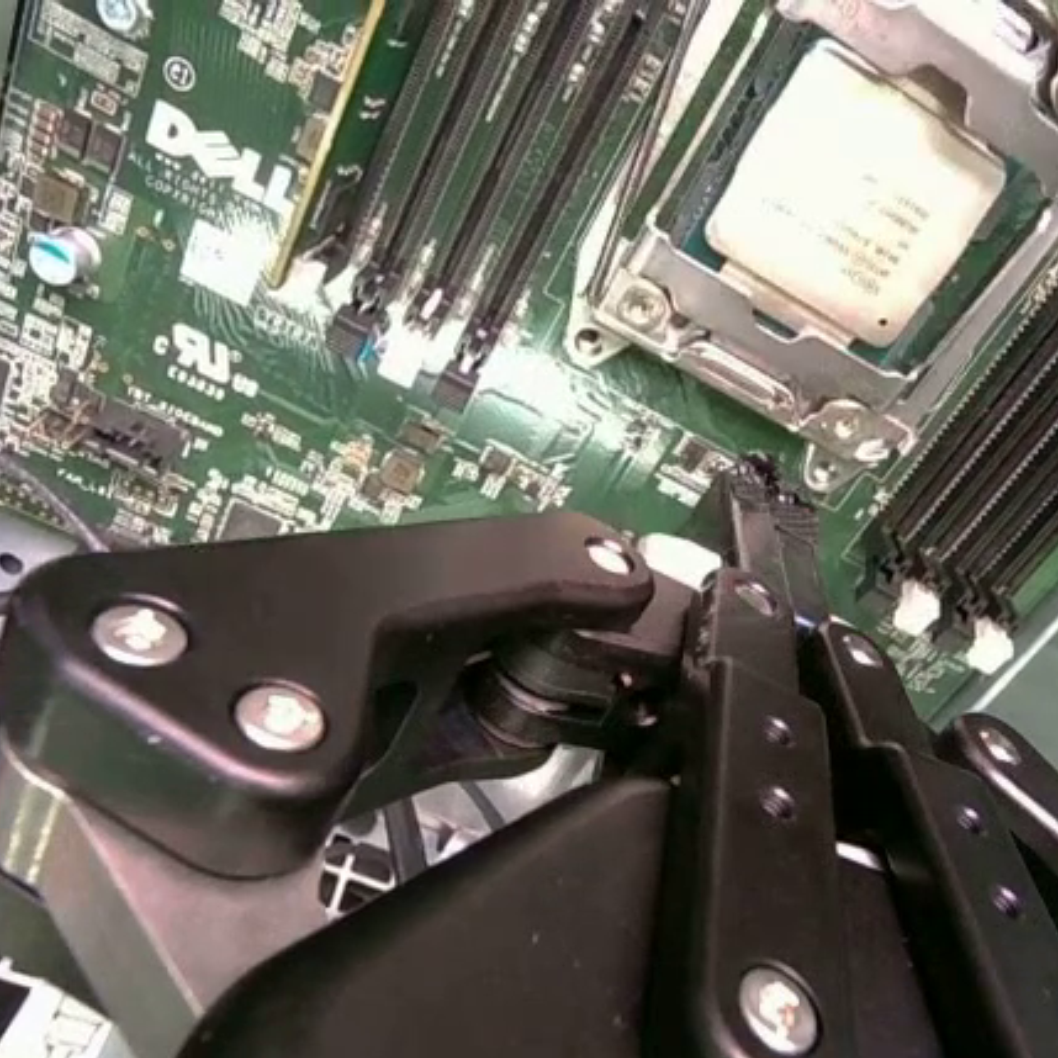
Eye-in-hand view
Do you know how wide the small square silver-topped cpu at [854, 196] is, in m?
around 0.042 metres

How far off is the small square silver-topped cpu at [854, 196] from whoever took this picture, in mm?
around 170 millimetres

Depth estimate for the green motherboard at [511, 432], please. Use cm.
around 20.1 centimetres

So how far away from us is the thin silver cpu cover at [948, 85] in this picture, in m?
around 0.159 metres

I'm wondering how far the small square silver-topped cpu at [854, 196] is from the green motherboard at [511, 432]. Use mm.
around 81 millimetres

